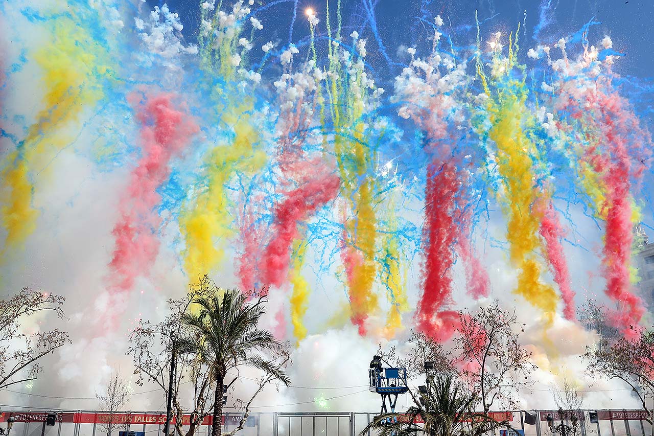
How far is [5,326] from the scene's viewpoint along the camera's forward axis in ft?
92.6

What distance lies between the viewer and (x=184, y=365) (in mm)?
30516

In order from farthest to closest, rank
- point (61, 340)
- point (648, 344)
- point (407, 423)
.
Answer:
point (648, 344)
point (61, 340)
point (407, 423)

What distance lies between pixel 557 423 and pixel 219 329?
55.8 metres

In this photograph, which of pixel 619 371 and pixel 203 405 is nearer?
pixel 203 405

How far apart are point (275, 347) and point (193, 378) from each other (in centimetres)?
382

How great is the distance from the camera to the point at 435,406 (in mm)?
17875

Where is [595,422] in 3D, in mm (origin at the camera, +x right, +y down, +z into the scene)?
(22284, 16962, 42156)

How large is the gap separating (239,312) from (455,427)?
34.5 ft

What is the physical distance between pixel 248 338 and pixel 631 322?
50844mm

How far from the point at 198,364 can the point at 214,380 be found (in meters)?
1.18

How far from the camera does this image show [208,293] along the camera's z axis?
2669 cm

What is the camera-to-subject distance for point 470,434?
18.1m

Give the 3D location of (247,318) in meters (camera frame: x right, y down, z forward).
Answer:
(-3.63, 4.58, 23.23)

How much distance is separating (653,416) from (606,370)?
13.1 feet

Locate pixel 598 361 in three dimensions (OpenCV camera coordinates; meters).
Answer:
(21.01, 11.09, 39.38)

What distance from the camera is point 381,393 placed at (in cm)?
3453

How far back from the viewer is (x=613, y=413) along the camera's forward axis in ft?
164

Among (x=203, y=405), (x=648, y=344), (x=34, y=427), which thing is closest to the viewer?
(x=203, y=405)

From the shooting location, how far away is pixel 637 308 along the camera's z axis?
57.5 metres

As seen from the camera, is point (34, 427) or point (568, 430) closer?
point (568, 430)

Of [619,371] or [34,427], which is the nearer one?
[619,371]

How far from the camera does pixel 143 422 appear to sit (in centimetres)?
4419
